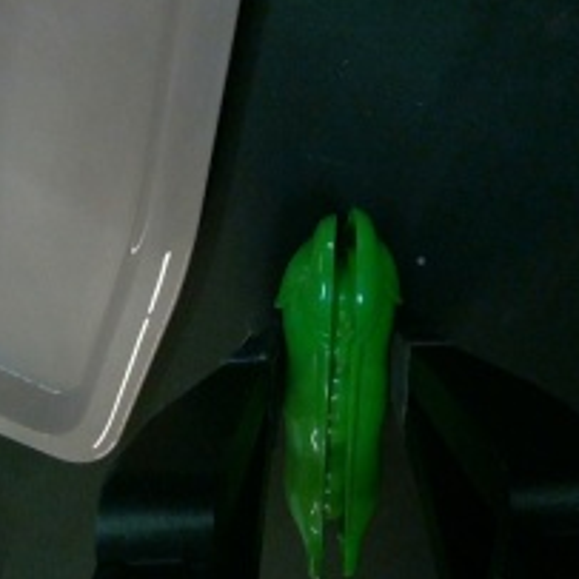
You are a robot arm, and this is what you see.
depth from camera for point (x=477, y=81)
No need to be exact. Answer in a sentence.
The camera sees point (x=477, y=81) at a depth of 5 inches.

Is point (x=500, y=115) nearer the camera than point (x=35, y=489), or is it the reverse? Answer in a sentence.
Of point (x=500, y=115) and point (x=35, y=489), the lower depth value goes to point (x=500, y=115).

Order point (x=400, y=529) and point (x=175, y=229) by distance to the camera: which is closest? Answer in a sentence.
Comparing point (x=400, y=529) and point (x=175, y=229), the smaller distance from the camera belongs to point (x=175, y=229).

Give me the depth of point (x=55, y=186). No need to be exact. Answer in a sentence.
Measured from the camera, point (x=55, y=186) is 5 inches away.

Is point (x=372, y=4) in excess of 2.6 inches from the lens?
Yes.

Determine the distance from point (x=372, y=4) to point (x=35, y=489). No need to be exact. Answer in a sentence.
The actual distance between point (x=372, y=4) and point (x=35, y=489) is close to 7 inches.

